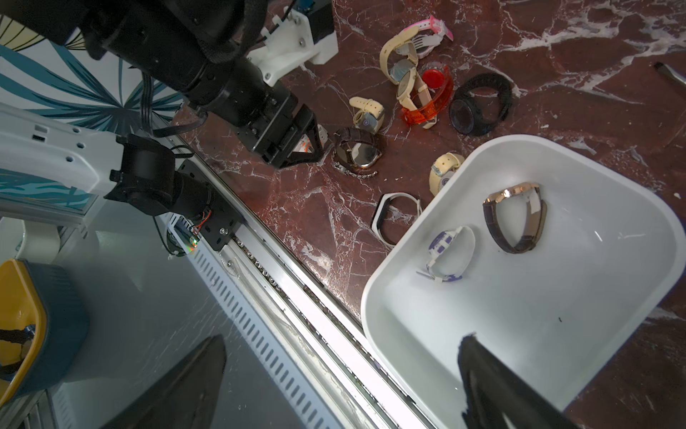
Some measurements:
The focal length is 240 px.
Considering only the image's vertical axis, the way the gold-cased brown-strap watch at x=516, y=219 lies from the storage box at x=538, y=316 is up.
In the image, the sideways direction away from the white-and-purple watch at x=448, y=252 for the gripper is left.
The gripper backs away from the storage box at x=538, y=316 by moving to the left.
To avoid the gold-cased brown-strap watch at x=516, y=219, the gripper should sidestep left.
